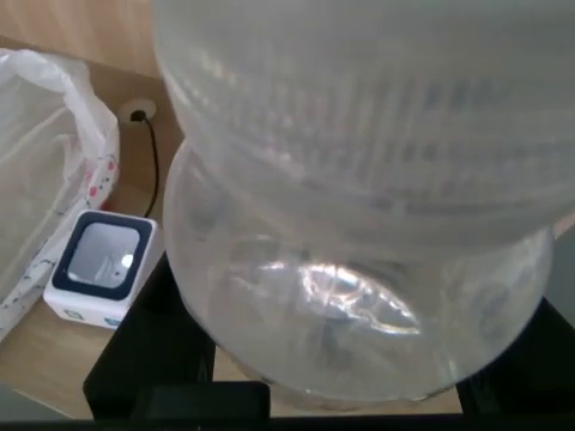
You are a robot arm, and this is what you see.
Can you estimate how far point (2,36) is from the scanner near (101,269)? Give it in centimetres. 64.0
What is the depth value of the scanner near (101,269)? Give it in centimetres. 42.8
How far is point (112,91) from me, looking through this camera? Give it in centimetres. 68.8
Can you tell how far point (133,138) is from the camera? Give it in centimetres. 60.7
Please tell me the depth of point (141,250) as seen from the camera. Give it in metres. 0.436
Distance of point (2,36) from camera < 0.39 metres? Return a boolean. false
